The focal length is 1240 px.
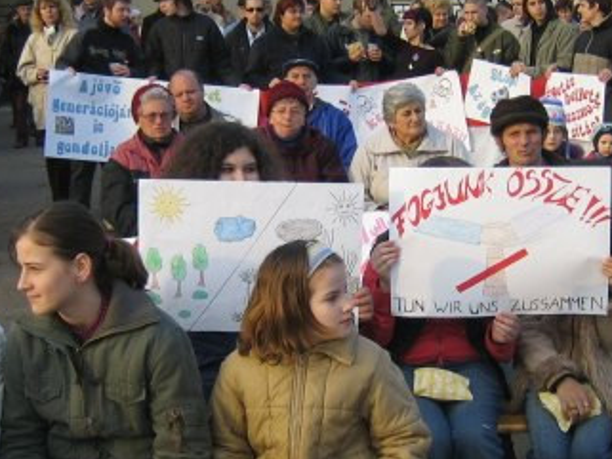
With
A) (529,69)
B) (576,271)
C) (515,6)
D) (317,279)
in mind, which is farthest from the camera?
(515,6)

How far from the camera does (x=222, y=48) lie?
421 inches

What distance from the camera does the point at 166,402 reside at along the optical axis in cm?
359

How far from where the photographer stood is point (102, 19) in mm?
10470

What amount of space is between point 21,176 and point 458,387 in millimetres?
11119

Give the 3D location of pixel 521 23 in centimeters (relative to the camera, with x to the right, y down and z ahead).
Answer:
(295, -282, 1703)

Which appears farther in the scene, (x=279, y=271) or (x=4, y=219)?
(x=4, y=219)

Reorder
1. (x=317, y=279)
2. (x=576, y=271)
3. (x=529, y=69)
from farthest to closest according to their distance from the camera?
(x=529, y=69), (x=576, y=271), (x=317, y=279)

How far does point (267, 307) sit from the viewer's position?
366cm

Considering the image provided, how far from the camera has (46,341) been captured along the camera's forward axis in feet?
11.9

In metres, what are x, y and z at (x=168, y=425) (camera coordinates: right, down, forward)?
(-0.40, 0.58, 3.60)

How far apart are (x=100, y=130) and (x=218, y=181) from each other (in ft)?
17.2

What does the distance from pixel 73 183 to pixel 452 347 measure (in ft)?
20.1

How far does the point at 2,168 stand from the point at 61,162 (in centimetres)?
511

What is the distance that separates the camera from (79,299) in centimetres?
364

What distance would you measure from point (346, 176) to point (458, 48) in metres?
5.84

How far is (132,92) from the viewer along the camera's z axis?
977 cm

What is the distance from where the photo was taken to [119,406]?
11.8 feet

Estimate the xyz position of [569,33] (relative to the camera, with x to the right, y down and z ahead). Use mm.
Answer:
(2396, -1786, 11316)

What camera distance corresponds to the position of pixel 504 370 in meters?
4.78

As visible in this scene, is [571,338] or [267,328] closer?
[267,328]

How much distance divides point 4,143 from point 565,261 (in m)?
14.7
